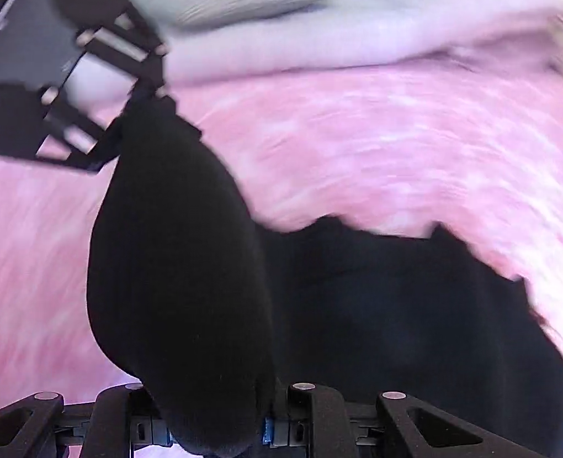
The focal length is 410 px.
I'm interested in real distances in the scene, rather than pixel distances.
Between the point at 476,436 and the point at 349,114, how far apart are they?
676 millimetres

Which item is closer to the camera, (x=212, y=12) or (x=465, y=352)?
(x=465, y=352)

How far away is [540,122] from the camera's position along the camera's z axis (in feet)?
2.405

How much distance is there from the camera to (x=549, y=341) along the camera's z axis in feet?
1.207

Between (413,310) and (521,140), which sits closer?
(413,310)

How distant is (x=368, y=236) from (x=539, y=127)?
556 millimetres

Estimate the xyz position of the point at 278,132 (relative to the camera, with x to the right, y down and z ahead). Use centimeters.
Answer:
(-0.2, -15.5, 65.2)

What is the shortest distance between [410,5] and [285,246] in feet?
2.411

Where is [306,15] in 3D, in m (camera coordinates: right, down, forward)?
(0.067, -0.447, 0.787)

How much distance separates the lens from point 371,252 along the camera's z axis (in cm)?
44.9

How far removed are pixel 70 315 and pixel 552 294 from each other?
1.847 ft

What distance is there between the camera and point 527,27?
83.2cm

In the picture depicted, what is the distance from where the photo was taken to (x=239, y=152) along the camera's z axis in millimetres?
612

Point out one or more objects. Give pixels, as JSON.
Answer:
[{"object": "garment", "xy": [180, 285]}]

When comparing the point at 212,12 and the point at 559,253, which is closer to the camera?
the point at 559,253

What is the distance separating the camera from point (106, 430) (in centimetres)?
6.7

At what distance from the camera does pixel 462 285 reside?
0.408 m

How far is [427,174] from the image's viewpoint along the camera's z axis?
0.583 m
